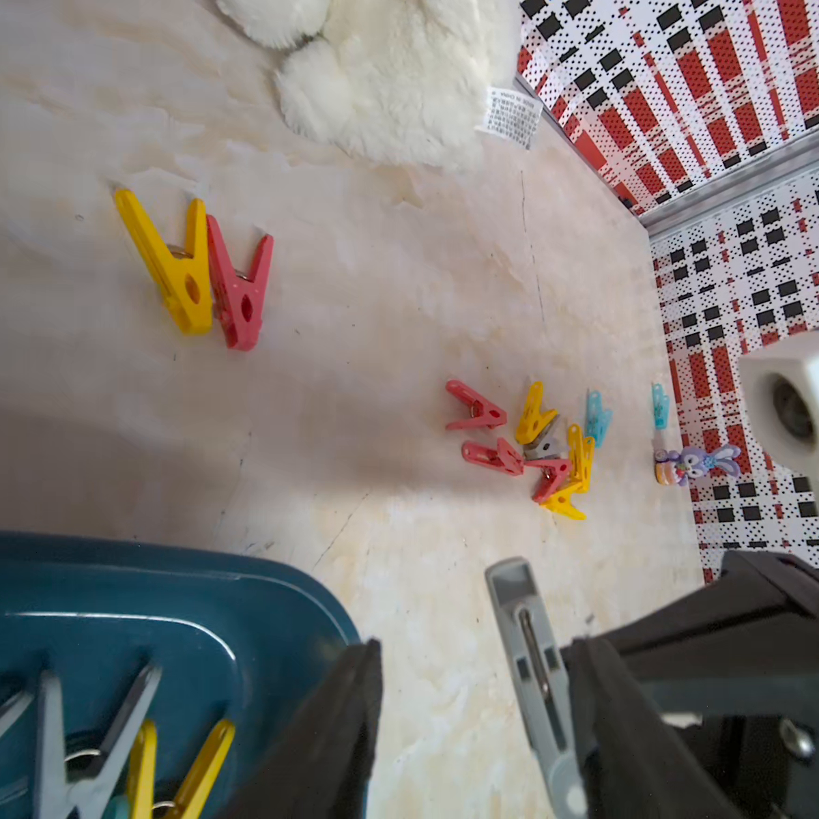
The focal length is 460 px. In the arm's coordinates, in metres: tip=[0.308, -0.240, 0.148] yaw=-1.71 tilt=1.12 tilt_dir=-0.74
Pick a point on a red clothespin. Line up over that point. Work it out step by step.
Red clothespin: pixel (241, 291)
Where the gripper would land: (219, 634)
Offset right in the image ≈ -0.018 m, after correcting for the viewing angle (in raw pixels, the point is right of the landing spot)
Offset up in the image ≈ 0.129 m
Image right, in the arm's axes = (cos(yaw), sin(yaw)) = (cos(-1.71), sin(-1.71)) = (-0.139, -0.990)
Image up, in the arm's axes = (-sin(yaw), cos(yaw)) = (0.990, -0.139)
Move = offset right · image right + offset up · image up = -0.018 · (-0.139, -0.990) + 0.129 · (0.990, -0.139) = (0.130, 0.000) m
Goal = tip + move = (0.308, -0.240) + (0.130, 0.000) = (0.438, -0.240) m
Distance to move = √(0.130² + 0.000²) = 0.130 m
Lined up before moving (within 0.02 m)? 0.130 ≥ 0.02, so no
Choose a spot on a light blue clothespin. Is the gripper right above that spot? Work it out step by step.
Light blue clothespin: pixel (596, 416)
Where the gripper would land: (219, 634)
Offset right in the image ≈ 0.323 m
Offset up in the image ≈ 0.165 m
Image right, in the arm's axes = (cos(yaw), sin(yaw)) = (cos(-1.71), sin(-1.71)) = (-0.139, -0.990)
Image up, in the arm's axes = (-sin(yaw), cos(yaw)) = (0.990, -0.139)
Move = offset right · image right + offset up · image up = 0.323 · (-0.139, -0.990) + 0.165 · (0.990, -0.139) = (0.118, -0.343) m
Goal = tip + move = (0.308, -0.240) + (0.118, -0.343) = (0.426, -0.583) m
Distance to move = √(0.118² + (-0.343)²) = 0.363 m
Lined up (within 0.02 m)? 0.363 ≥ 0.02, so no
